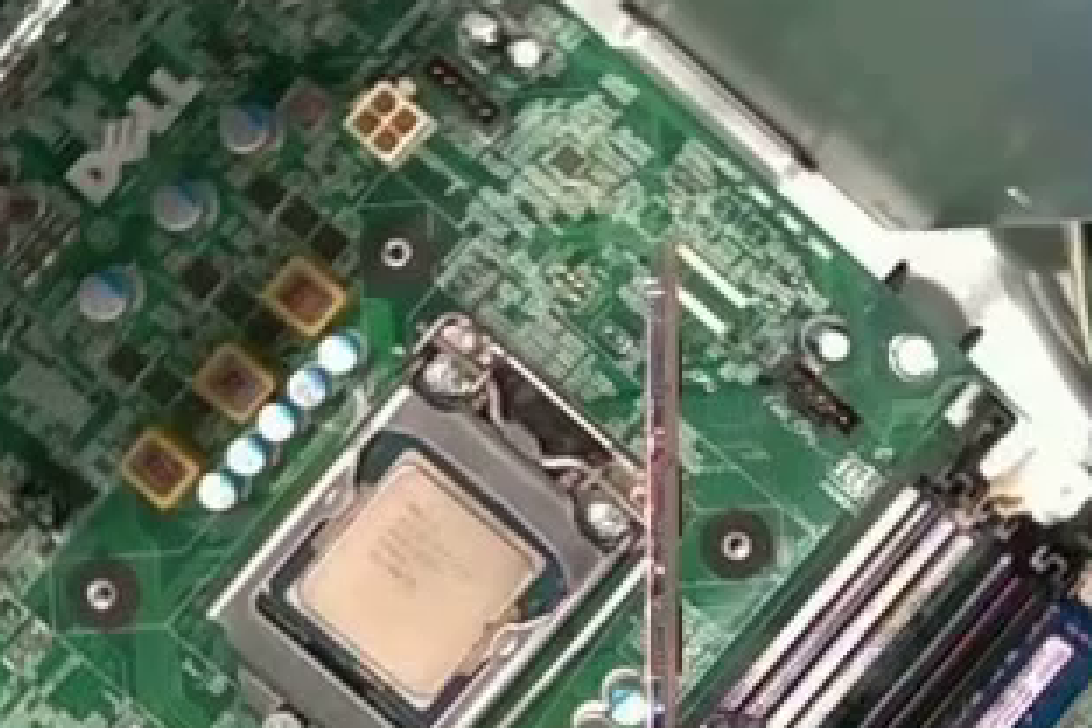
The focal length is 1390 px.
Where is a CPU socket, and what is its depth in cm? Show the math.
Location: (425, 572)
Edges: (304, 718), (565, 402)
Size in the image = √((565 − 304)² + (718 − 402)²) = 410 px
Physical size ≈ 6.7 cm
Depth = focal length × physical size / size in the image = 1390 × 6.7 / 410 = 22.7 cm
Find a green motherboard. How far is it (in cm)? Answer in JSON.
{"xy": [239, 295], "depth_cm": 23.3}
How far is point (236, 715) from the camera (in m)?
0.233
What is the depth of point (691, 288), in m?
0.235
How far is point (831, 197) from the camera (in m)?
0.244
